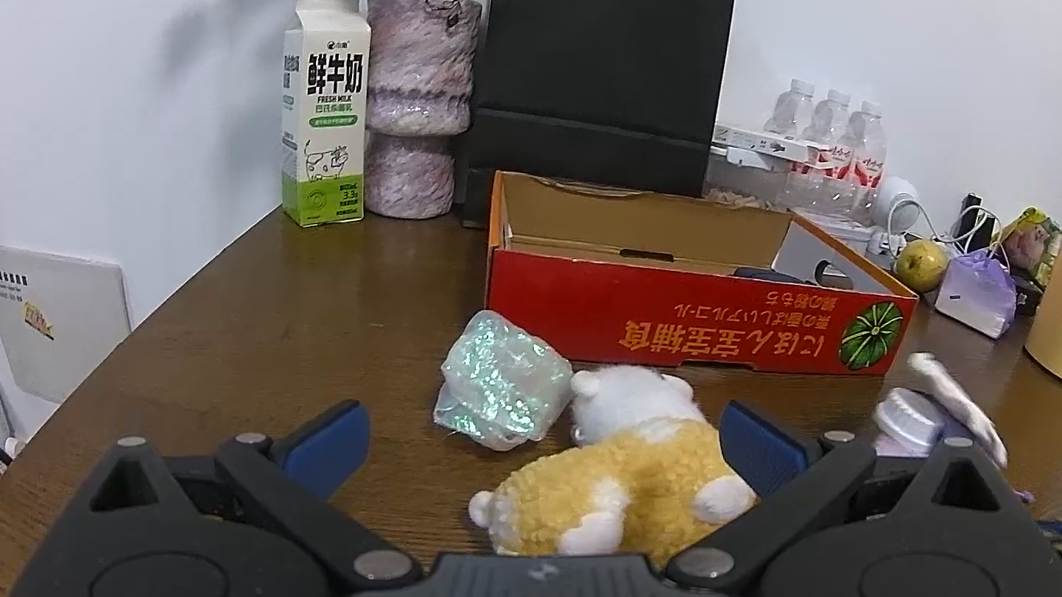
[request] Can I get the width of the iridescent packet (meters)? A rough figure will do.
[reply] 0.06 m.
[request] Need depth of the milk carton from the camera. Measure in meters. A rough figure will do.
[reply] 0.49 m.
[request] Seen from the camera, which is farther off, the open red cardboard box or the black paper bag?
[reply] The black paper bag.
